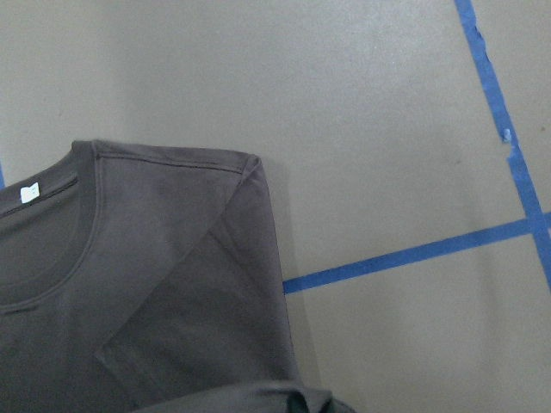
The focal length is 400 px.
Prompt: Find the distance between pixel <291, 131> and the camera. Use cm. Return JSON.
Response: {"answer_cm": 29.6}

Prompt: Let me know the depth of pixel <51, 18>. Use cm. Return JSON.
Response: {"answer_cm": 34.8}

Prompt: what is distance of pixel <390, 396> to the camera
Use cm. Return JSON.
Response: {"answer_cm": 26.9}

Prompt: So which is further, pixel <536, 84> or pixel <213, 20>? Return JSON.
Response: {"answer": "pixel <213, 20>"}

